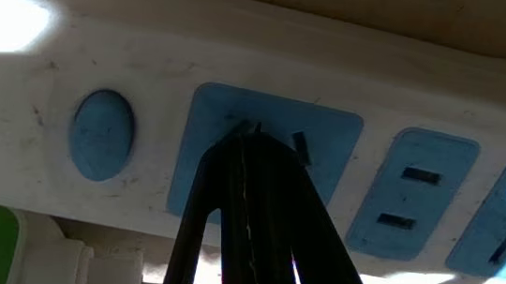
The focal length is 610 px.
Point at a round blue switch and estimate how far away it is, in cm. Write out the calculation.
Pixel: (100, 129)
Edges: (69, 135), (133, 135)
Size in pixels = 133 − 69 = 64 px
Actual size ≈ 1.3 cm
Distance from the camera = focal length × actual size ÷ size in pixels = 610 × 1.3 ÷ 64 = 12.4 cm
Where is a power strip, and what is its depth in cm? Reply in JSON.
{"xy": [499, 169], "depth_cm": 12.7}
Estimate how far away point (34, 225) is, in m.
0.147
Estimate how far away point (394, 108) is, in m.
0.121
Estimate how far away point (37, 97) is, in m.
0.122
